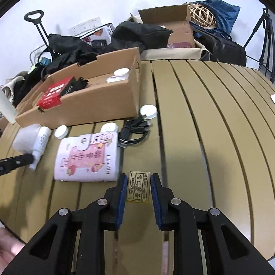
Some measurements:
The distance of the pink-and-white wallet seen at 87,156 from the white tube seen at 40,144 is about 13.0 centimeters.
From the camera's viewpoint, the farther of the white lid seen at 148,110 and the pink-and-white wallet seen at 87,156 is the white lid.
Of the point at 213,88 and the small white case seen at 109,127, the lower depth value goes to the small white case seen at 109,127.
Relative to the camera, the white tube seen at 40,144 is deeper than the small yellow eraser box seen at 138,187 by 9.5 centimeters.
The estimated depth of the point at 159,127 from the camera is 20.7 centimeters.
